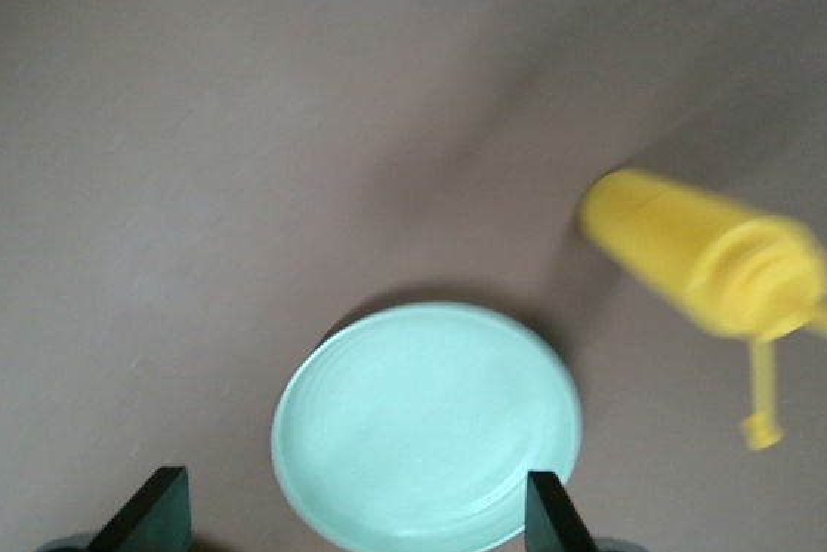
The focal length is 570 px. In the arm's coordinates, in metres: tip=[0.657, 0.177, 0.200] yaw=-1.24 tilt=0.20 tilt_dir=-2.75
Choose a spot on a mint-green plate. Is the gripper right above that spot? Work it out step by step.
Mint-green plate: at (413, 423)
Spot straight below the gripper: (376, 268)
Error right in the image: about 0.022 m
Error up in the image: about -0.110 m
Image right, in the arm's axes = (cos(yaw), sin(yaw)) = (cos(-1.24), sin(-1.24)) = (0.325, -0.946)
Image up, in the arm's axes = (-sin(yaw), cos(yaw)) = (0.946, 0.325)
Move = error right * image right + error up * image up = 0.022 * (0.325, -0.946) + (-0.110) * (0.946, 0.325) = (-0.097, -0.057) m
Goal = tip + move = (0.657, 0.177) + (-0.097, -0.057) = (0.560, 0.120) m
Length of the move = sqrt((-0.097)^2 + (-0.057)^2) = 0.113 m
Lined up (within 0.02 m)? 0.113 >= 0.02, so no
